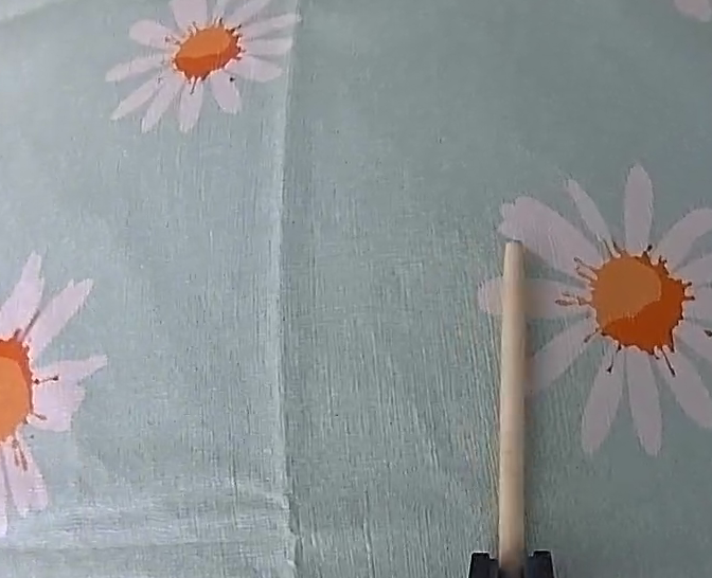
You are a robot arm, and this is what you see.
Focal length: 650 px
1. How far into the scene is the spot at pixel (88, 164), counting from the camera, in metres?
0.165 metres
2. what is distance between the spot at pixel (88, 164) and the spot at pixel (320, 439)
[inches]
3.9 inches
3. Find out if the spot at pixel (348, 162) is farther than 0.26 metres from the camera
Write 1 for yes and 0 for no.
0
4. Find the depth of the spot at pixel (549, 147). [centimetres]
15.3 centimetres
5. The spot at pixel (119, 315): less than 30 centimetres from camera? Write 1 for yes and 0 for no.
1
